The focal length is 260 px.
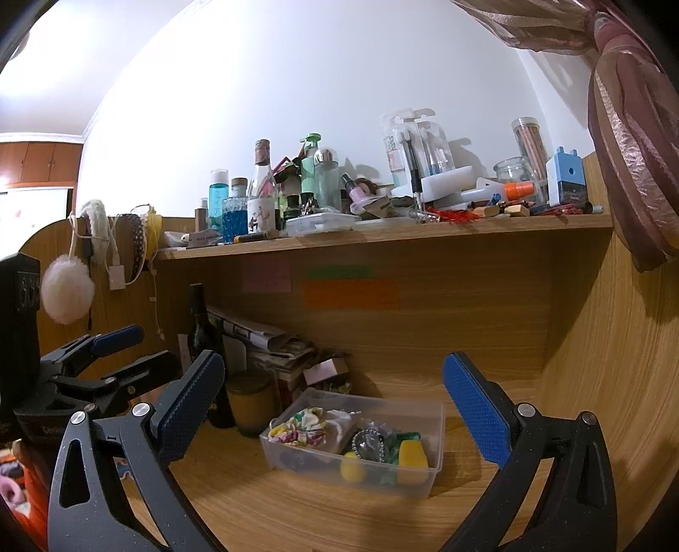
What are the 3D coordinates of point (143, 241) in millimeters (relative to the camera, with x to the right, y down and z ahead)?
(-352, -73, 389)

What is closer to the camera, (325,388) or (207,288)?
(325,388)

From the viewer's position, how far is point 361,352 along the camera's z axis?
52.1 cm

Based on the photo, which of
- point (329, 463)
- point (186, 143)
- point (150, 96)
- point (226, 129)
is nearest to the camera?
point (329, 463)

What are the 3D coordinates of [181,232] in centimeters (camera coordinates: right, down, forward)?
(-33.1, -10.5, 49.7)

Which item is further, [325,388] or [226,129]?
[226,129]

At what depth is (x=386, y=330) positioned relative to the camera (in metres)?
0.496

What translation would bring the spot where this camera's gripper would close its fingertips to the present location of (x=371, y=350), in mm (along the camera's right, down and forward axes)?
(75, 105, 383)

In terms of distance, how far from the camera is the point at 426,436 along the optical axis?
360mm

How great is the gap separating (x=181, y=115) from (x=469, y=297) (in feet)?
3.314

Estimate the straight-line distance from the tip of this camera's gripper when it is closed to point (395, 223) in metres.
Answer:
0.173

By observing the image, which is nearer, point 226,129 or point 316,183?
point 316,183

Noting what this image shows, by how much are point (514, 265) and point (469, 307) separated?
4.50 inches

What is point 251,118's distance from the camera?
555 mm

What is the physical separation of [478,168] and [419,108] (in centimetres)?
16.3

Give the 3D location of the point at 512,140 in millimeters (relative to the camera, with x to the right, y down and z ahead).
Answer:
(334, -261, 352)

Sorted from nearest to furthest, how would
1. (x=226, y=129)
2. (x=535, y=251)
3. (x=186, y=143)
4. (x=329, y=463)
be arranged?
(x=329, y=463)
(x=535, y=251)
(x=226, y=129)
(x=186, y=143)

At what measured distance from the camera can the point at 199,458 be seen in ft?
1.072

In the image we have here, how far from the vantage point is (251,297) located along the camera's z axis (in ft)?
2.008

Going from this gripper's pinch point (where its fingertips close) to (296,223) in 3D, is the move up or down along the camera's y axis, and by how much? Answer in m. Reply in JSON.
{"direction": "up", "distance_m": 0.100}

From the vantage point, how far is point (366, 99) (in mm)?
445

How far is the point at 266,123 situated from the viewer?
540 millimetres

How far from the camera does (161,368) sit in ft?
0.384

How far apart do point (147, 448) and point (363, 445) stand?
0.338 m

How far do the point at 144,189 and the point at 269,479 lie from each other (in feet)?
3.356

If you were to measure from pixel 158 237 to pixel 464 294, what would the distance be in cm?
58.5

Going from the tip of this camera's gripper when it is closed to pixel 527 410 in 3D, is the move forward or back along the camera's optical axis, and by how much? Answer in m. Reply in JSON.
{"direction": "back", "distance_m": 0.070}
